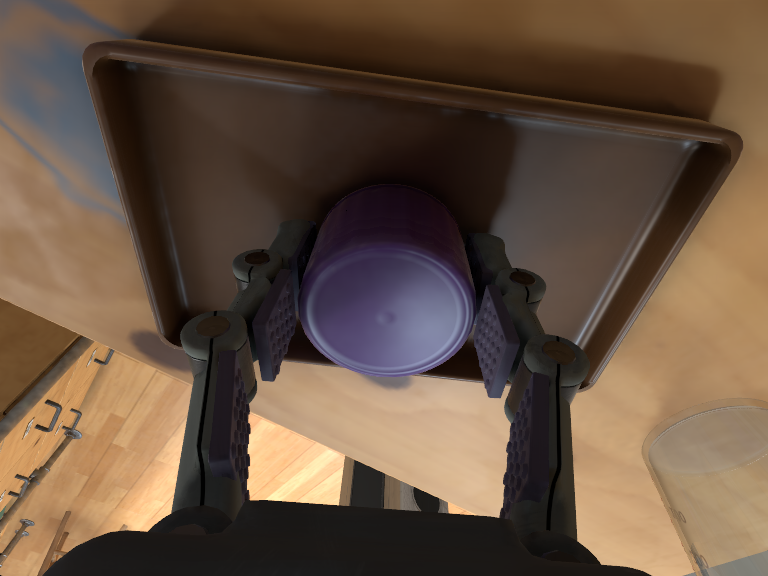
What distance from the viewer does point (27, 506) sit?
2.202 metres

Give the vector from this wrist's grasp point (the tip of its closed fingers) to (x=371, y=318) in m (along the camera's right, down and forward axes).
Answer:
(-0.006, 0.014, -0.016)

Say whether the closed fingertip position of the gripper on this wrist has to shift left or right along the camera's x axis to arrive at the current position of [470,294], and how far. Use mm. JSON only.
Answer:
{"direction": "right", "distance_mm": 24}

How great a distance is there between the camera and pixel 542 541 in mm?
60

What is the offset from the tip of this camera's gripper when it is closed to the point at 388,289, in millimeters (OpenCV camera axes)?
(0, 5, -23)

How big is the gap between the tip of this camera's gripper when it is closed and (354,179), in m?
0.038

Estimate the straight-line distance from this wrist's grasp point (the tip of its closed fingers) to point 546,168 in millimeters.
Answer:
68

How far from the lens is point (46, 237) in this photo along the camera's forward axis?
0.169 meters

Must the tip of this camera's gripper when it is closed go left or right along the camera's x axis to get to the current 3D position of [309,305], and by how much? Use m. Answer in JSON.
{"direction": "left", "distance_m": 0.025}

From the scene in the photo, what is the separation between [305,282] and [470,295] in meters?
0.049

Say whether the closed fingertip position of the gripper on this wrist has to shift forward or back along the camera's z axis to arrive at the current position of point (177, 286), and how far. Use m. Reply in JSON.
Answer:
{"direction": "forward", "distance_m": 0.035}

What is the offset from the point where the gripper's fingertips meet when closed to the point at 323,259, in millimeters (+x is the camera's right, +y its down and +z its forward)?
(-19, -3, -28)

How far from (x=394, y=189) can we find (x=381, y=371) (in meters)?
0.064

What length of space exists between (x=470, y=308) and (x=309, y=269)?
5.0 cm

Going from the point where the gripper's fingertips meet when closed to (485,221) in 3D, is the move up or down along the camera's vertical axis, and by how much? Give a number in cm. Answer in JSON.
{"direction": "up", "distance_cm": 2.1}

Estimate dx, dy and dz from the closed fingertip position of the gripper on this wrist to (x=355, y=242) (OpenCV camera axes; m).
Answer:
(-0.010, -0.008, -0.031)

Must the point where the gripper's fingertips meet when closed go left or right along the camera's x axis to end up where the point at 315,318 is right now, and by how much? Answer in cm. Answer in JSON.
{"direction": "left", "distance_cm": 2.3}

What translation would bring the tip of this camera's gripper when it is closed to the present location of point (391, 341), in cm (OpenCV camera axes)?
(0.1, 2.2, -1.1)

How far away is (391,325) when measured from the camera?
0.411 feet

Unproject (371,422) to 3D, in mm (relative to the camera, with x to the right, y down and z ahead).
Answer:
(-7, 81, 235)
